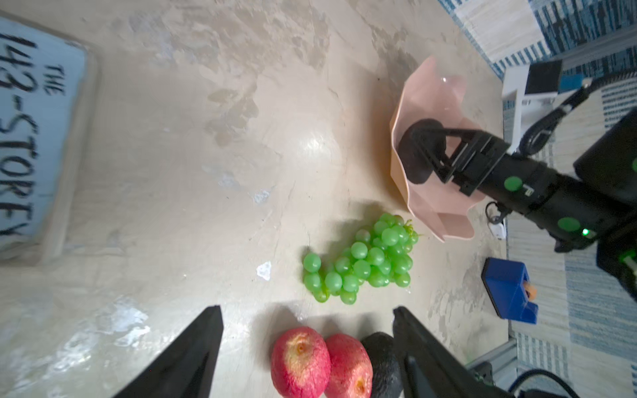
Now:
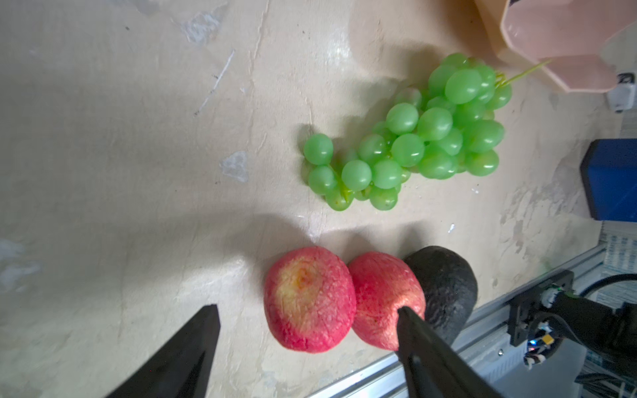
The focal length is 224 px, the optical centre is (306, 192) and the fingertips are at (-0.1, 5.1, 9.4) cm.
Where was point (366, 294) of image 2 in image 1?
[336, 363]
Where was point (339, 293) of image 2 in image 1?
[322, 358]
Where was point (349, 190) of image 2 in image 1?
[328, 290]
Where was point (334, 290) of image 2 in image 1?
[320, 356]
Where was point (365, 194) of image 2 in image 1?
[337, 293]
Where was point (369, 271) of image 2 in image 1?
[338, 347]
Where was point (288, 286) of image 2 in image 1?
[292, 351]
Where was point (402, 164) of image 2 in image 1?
[359, 277]
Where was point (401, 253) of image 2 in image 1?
[359, 335]
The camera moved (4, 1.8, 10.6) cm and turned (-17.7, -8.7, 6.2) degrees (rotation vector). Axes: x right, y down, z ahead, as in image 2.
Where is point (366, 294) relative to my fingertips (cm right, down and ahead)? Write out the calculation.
In image 1: (336, 363)
Lens distortion: small, but non-square pixels can throw off triangulation
Depth ≈ 14.4 cm
Right of the camera ≈ 3.9 cm
Down from the camera ≈ 6.2 cm
From the fingertips = (right, down, depth) - fingertips = (3.9, 6.2, 14.4) - (-0.1, 5.1, 9.4) = (4.0, 1.1, 5.0) cm
Is that point where the fingertips would close? no
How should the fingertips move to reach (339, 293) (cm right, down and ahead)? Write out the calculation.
In image 1: (322, 358)
Lens distortion: small, but non-square pixels can throw off triangulation
Depth ≈ 11.8 cm
Right of the camera ≈ 1.7 cm
Down from the camera ≈ 5.0 cm
From the fingertips = (right, down, depth) - fingertips = (1.7, 5.0, 11.8) - (-0.1, 5.1, 9.4) = (1.8, -0.1, 2.4) cm
Is that point where the fingertips would close? no
